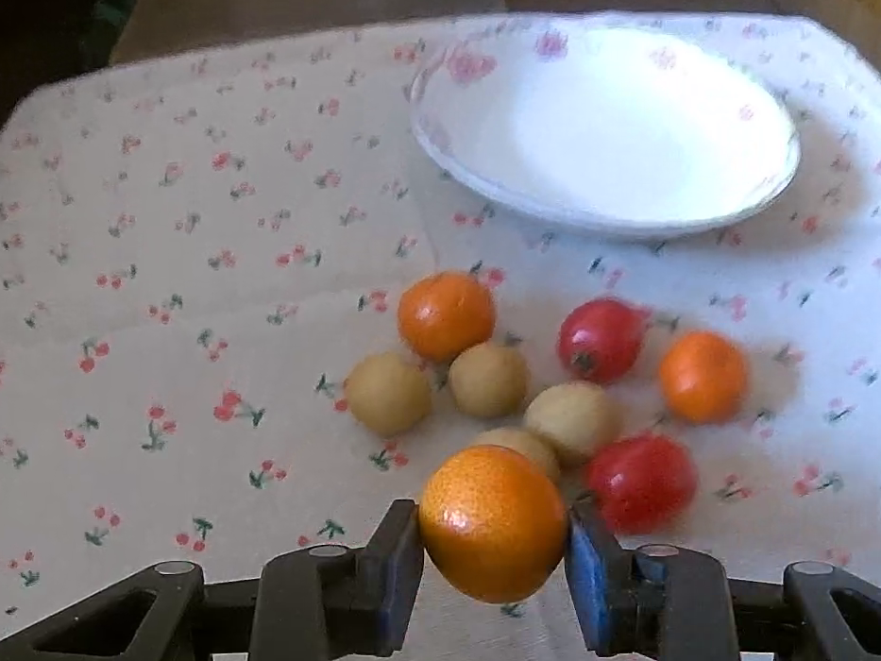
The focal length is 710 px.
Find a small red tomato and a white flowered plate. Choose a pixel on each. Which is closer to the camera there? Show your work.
Small red tomato: at (644, 479), depth: about 20.7 cm
White flowered plate: at (602, 129), depth: about 35.1 cm
Compare the depths: 20.7 < 35.1
Closer: small red tomato
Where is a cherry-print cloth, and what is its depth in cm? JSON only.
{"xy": [135, 321], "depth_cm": 25.9}
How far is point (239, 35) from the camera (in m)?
0.414
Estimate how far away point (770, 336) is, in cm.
27.7
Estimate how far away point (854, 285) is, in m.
0.300
